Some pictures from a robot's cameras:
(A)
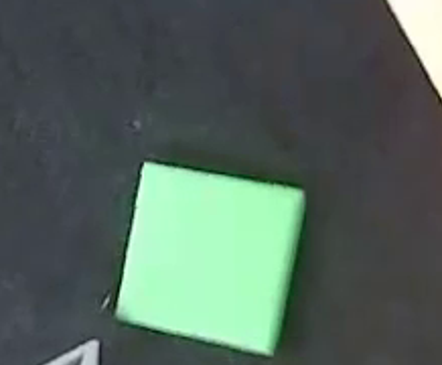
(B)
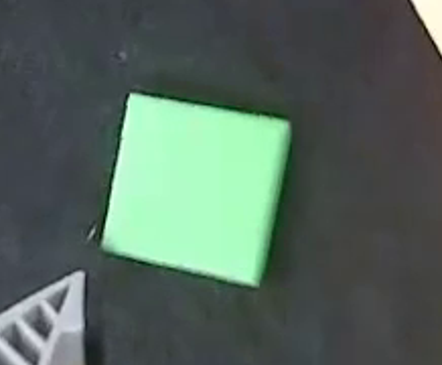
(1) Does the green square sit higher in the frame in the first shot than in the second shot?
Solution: no
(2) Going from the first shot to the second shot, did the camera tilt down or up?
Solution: down
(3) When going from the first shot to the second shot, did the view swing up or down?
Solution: down
